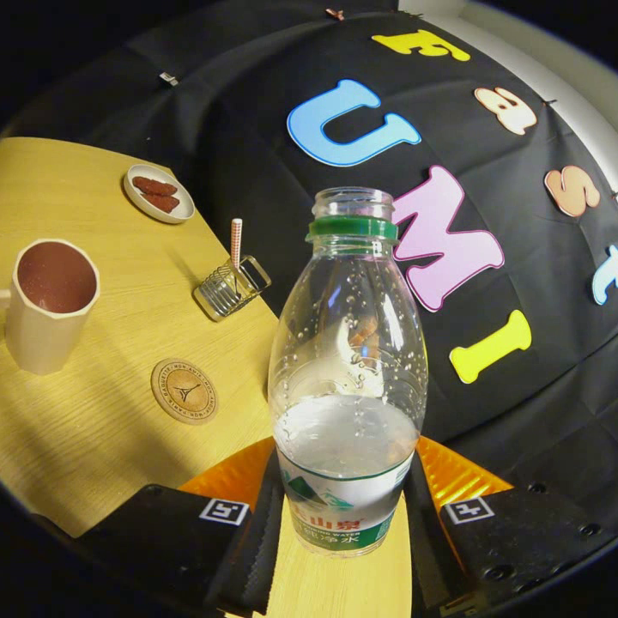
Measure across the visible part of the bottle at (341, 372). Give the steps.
Real span ≈ 5.7 cm
Edge pixels: (269, 372), (427, 372)
Span in pixels = 427 − 269 = 158 px
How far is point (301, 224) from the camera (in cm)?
64.4
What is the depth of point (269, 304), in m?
0.700
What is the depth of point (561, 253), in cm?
65.9
